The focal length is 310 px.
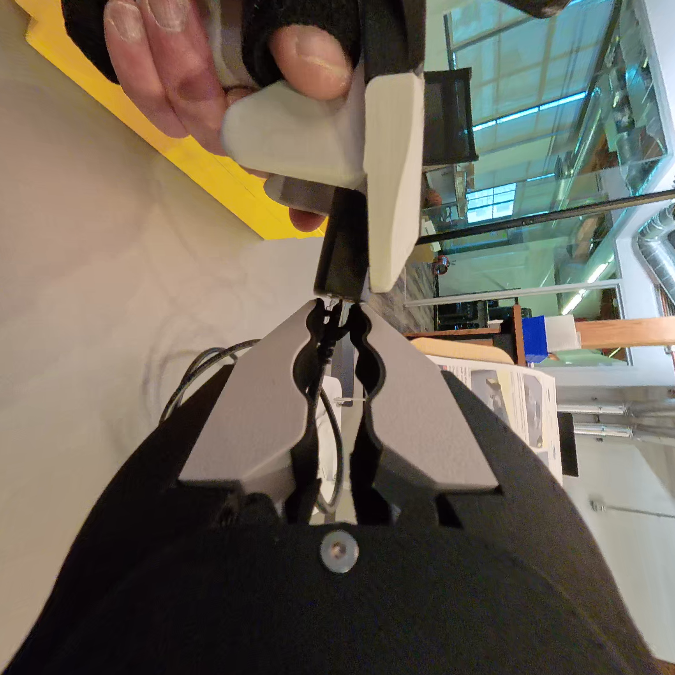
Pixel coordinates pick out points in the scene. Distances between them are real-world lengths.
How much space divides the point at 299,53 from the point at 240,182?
10.67 inches

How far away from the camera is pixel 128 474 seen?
6.4 cm

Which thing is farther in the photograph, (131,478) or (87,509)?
(87,509)

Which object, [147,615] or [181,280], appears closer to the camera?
[147,615]

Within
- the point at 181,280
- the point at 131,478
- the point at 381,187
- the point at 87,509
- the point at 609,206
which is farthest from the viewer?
the point at 609,206

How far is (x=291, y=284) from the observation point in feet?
1.633

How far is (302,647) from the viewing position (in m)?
0.041

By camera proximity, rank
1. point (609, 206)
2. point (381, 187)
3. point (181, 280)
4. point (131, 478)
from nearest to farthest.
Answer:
point (131, 478) < point (381, 187) < point (181, 280) < point (609, 206)

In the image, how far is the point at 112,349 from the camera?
0.820 feet

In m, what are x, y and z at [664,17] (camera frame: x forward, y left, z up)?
(2.642, -2.761, 2.713)

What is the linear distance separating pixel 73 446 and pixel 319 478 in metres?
0.374

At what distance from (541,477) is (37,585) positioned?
0.981 ft

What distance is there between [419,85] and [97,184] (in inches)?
10.75

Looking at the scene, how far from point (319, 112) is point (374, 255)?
1.74 inches

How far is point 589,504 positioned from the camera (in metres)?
3.670

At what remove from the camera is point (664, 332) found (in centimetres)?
220.9

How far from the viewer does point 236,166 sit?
0.299 metres

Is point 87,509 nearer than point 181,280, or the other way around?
point 87,509

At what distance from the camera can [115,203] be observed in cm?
25.8

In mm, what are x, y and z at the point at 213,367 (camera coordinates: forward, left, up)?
(343, 136, -31)

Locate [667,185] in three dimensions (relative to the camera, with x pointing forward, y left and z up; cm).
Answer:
(264.7, -277.8, 128.7)

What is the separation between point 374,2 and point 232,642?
5.29 inches

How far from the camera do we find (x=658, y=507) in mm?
3435
